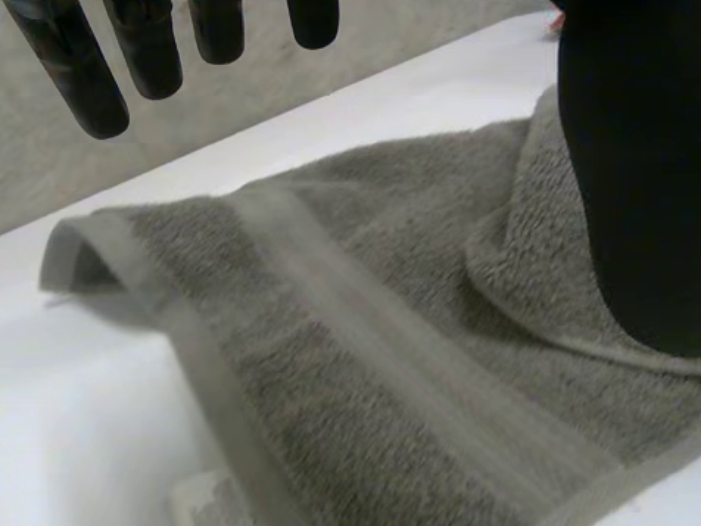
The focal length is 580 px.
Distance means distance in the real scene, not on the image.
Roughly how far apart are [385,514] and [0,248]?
1.632ft

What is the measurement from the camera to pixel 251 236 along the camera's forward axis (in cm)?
33.5

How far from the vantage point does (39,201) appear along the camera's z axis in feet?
1.948

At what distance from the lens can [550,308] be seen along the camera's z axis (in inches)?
9.54

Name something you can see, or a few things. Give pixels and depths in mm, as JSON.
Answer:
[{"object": "small white label", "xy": [212, 523], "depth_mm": 207}]

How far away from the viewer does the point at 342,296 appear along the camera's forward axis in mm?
295

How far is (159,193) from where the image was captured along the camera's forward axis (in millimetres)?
567

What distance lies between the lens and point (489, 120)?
1.684ft

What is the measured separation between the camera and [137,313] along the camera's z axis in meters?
0.342

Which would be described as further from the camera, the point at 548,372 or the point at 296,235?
the point at 296,235

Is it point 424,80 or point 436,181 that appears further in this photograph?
point 424,80

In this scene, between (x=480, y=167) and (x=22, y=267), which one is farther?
(x=22, y=267)

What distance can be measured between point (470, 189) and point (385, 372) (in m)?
0.119

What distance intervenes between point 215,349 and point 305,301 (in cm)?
5.2

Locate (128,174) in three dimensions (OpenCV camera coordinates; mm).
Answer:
(-250, -100, 643)

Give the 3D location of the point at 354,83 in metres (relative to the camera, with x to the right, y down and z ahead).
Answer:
(0.005, -0.248, 0.797)

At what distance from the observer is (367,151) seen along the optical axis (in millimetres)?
367

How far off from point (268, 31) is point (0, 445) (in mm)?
578
